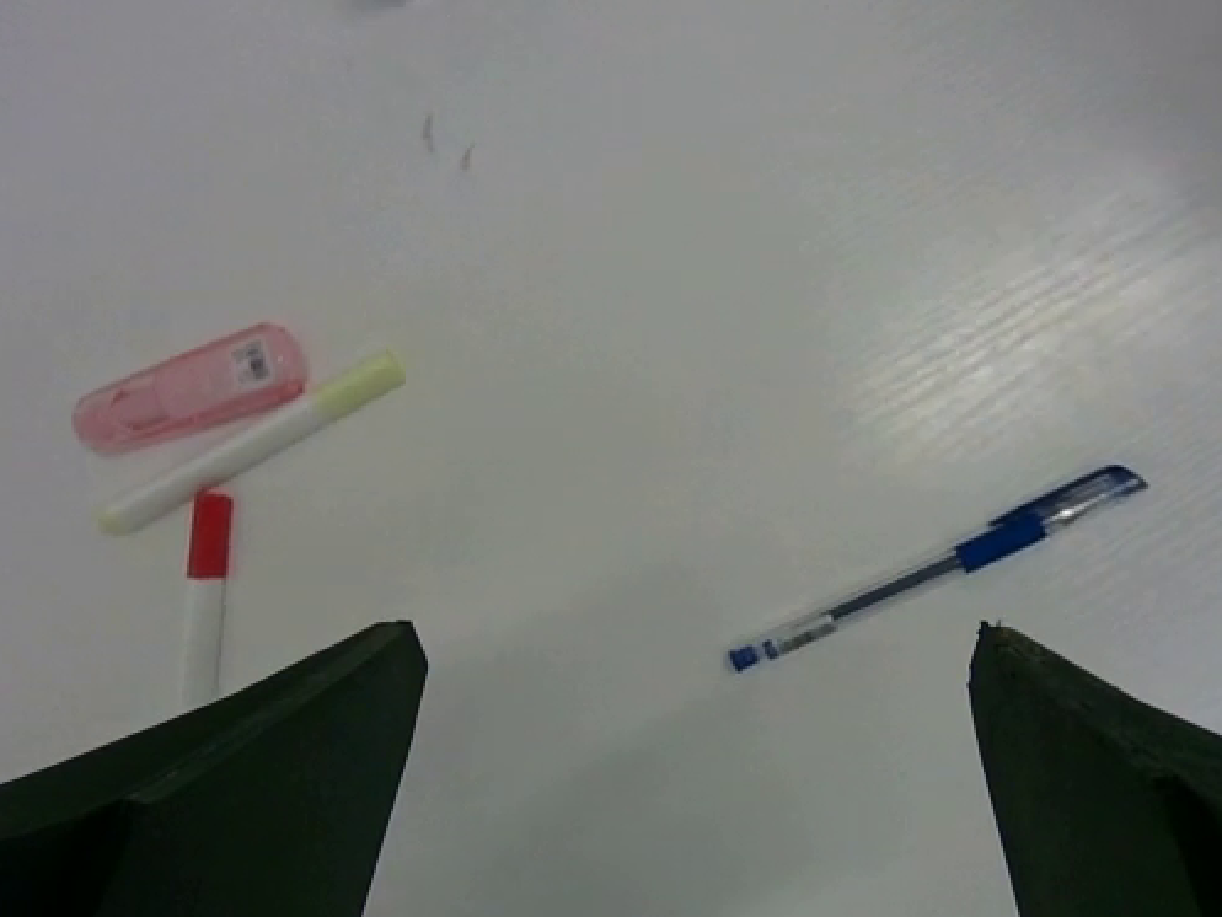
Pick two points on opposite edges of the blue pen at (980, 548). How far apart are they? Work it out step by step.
True span ≈ 14.9 cm
Edges: (735, 670), (1134, 472)
Span in the image = sqrt((1134 - 735)^2 + (670 - 472)^2) = 445 px
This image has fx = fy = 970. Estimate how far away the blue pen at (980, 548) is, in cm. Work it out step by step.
Depth = focal length * true span / span in the image = 970 * 14.9 / 445 = 32.5 cm
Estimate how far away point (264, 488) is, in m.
0.344
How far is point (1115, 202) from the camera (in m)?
0.319
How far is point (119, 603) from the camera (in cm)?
34.9
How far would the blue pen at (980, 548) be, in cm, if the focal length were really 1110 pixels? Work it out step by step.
Depth = focal length * true span / span in the image = 1110 * 14.9 / 445 = 37.2 cm
